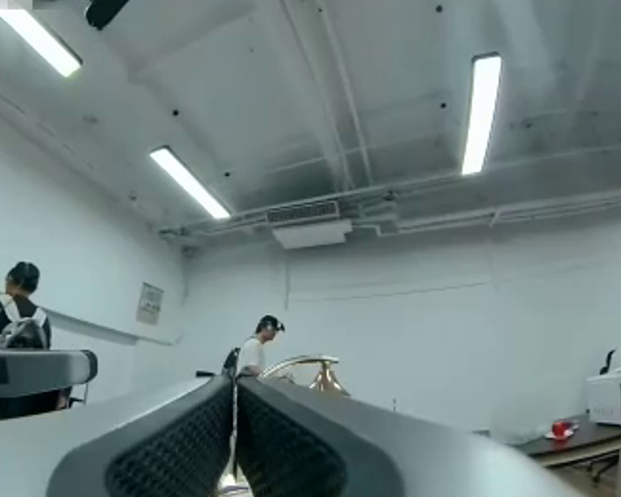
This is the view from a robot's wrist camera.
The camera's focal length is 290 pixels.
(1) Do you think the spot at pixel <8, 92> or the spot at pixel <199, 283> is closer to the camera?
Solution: The spot at pixel <8, 92>
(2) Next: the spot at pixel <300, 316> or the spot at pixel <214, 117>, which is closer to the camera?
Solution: The spot at pixel <214, 117>
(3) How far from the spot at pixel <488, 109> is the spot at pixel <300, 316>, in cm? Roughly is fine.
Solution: 296 cm
